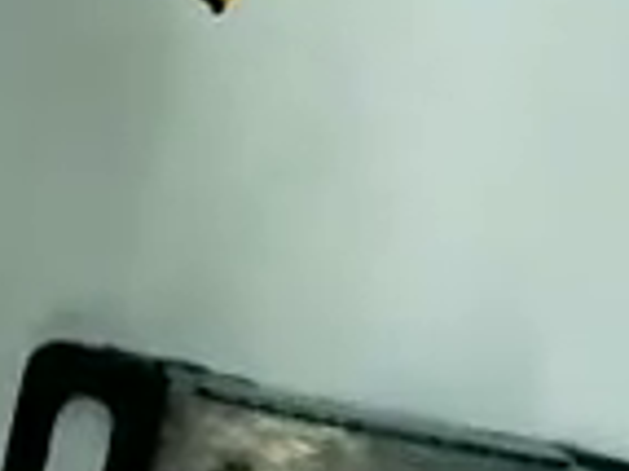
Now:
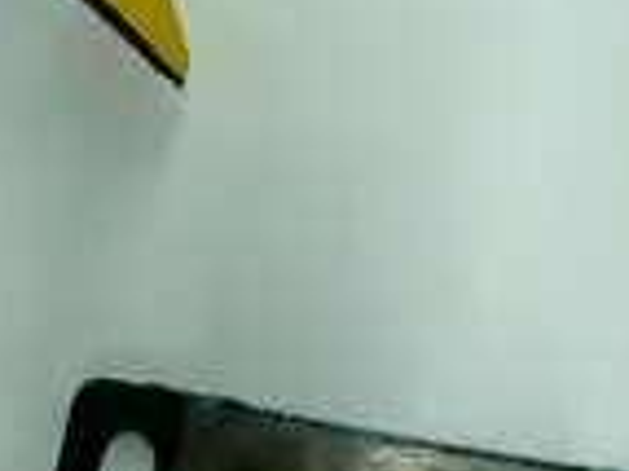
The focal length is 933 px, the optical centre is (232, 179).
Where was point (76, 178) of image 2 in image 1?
[29, 126]
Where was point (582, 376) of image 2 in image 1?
[548, 351]
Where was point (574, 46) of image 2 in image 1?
[555, 8]
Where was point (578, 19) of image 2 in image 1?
out of view
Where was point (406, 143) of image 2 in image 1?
[381, 101]
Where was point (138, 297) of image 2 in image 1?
[96, 257]
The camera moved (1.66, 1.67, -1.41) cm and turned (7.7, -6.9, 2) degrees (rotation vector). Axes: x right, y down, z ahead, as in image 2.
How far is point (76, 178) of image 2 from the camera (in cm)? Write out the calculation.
Same point in image 1: (29, 126)
Lens distortion: small
With the camera's turn undone = (29, 126) rotated by (-7.7, 6.9, -2) degrees = (145, 257)
Parallax in y = 257 - 178 = 79 px
Pixels from centre = 257 - 179 = 78 px
Depth = (focal length × move down - pixels from centre × move ahead) / parallax = (933 × 1.67 - 78 × (-1.41)) / 79 = (1558.11 - (-109.98)) / 79 = 1668.09 / 79 = 21.1 cm
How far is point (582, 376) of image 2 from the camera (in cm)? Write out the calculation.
Same point in image 1: (548, 351)
Lens distortion: too large to triangulate
Depth ≈ 19.2 cm
